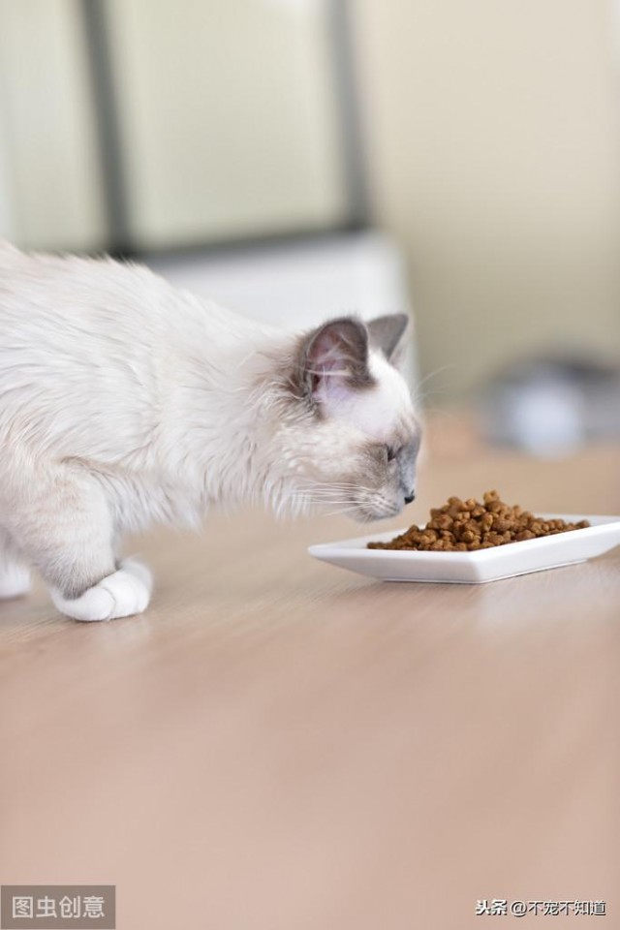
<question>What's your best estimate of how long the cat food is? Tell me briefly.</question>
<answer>My estimate is 11.0 cm.</answer>
